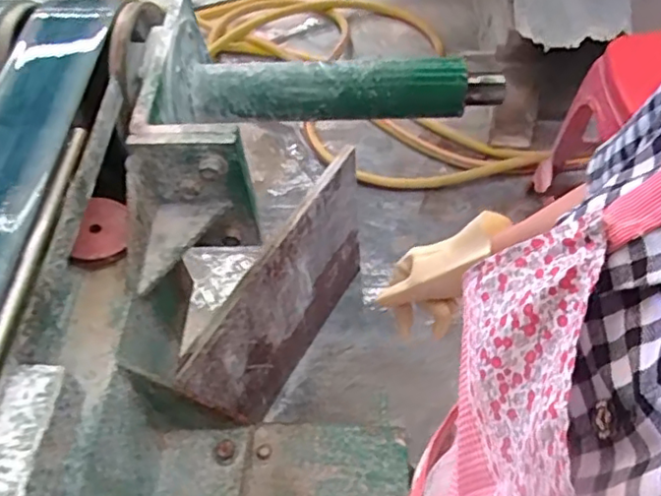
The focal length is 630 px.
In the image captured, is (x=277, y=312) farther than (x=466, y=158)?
No

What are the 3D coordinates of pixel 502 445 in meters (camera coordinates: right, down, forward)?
(0.074, 0.085, 0.270)

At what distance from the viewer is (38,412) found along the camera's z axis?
1.756 ft

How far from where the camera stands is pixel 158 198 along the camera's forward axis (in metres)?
0.843

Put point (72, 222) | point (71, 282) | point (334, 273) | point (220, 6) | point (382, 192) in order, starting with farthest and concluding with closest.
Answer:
point (220, 6) → point (382, 192) → point (334, 273) → point (71, 282) → point (72, 222)

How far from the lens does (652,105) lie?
1.178 feet

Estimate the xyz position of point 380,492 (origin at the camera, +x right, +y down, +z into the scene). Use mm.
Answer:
(67, 329, 847)

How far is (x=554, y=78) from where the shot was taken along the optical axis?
164.8 cm

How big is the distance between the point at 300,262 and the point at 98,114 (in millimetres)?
525

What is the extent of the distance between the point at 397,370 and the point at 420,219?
0.446 m

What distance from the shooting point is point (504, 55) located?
1.576m

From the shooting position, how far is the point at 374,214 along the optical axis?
5.301 feet

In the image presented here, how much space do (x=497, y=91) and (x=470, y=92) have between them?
2.10 inches

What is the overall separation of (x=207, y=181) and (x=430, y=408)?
2.480 ft

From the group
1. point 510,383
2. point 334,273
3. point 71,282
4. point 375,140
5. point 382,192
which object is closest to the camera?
point 510,383

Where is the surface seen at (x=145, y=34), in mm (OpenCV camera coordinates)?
(-274, -316, 944)

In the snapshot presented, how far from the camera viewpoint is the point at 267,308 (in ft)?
3.670

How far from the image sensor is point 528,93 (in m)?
1.662

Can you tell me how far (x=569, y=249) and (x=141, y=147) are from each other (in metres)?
0.636

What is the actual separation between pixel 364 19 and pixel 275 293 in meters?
1.357

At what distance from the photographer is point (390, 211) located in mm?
1627

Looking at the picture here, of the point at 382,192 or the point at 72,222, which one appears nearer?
the point at 72,222

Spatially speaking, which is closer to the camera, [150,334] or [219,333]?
[150,334]
